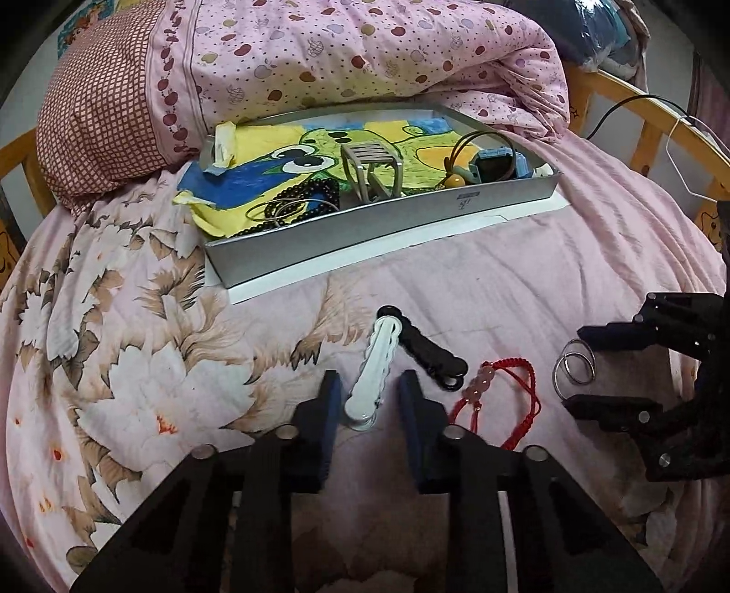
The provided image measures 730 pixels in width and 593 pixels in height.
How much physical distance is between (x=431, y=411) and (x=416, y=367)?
3.6 cm

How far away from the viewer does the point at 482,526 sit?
1.66 inches

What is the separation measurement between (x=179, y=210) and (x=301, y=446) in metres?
0.234

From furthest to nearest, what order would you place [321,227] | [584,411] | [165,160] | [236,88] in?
[165,160] > [236,88] > [321,227] > [584,411]

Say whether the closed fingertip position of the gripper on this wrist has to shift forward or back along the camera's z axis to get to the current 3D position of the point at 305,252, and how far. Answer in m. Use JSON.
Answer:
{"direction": "forward", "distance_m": 0.035}

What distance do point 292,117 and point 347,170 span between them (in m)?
0.184

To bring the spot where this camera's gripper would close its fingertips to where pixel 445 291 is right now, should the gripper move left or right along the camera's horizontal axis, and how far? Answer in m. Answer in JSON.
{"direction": "right", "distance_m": 0.046}

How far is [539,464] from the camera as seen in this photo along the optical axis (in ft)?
0.188

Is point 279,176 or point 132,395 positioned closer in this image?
point 132,395

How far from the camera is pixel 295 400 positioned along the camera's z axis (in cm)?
11.5

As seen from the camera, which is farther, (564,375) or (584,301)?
(584,301)

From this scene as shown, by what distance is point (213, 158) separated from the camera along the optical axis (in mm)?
246

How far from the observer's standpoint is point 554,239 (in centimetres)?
19.8

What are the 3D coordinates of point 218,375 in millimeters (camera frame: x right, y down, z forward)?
(-73, 33, 121)

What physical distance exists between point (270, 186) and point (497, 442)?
256 millimetres

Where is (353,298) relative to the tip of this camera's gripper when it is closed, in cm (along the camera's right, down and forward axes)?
(-0.7, -4.0, 2.2)

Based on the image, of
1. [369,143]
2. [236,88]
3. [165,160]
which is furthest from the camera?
[165,160]

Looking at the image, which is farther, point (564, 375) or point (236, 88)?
point (236, 88)

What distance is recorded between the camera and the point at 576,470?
8.9 cm

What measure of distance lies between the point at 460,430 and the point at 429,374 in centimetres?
4.8

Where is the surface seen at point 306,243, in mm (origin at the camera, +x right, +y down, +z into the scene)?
(-35, -38, 160)

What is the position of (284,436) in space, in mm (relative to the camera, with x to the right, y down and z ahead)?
(-24, 38, 74)

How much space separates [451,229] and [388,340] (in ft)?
0.366

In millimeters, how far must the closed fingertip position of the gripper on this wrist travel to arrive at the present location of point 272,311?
63

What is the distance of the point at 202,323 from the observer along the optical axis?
140 mm

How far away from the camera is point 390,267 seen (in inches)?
6.60

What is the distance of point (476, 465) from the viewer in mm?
62
